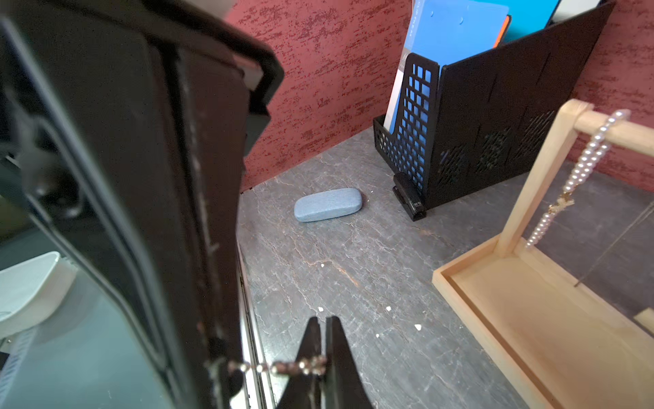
(1) What's the z-distance of pixel <376, 65> from the camera?
Solution: 28.0 inches.
(2) What's the z-distance of pixel <295, 290> from the camera?
Solution: 17.2 inches.
(3) What's the z-distance of pixel <420, 269> from the camera?
Solution: 16.1 inches.
(4) What's the z-distance of pixel <557, 35> from the camera?
Solution: 12.1 inches.
(5) What's the z-distance of pixel <54, 87> from the camera?
Solution: 1.5 inches.
(6) What's the z-distance of pixel <342, 254> from the camera?
Solution: 18.3 inches.
(7) how far away is pixel <84, 315> from the camera in this shot
Solution: 20.1 inches.
